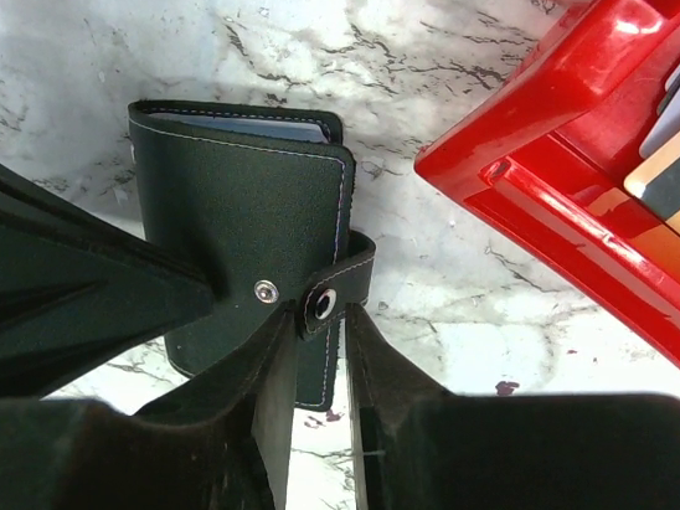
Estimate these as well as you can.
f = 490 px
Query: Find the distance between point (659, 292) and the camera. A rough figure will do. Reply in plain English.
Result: Depth: 12 cm.
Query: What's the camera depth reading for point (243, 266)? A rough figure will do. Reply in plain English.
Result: I'd say 16 cm.
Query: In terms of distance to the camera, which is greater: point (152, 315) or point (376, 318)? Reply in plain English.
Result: The farther one is point (376, 318).
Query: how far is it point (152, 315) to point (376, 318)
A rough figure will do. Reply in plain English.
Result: Approximately 8 cm.
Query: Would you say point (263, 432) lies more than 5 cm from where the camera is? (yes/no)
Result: yes
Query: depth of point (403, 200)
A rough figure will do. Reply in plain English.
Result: Close to 17 cm.
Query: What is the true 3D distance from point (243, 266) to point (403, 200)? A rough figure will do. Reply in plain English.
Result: ~6 cm
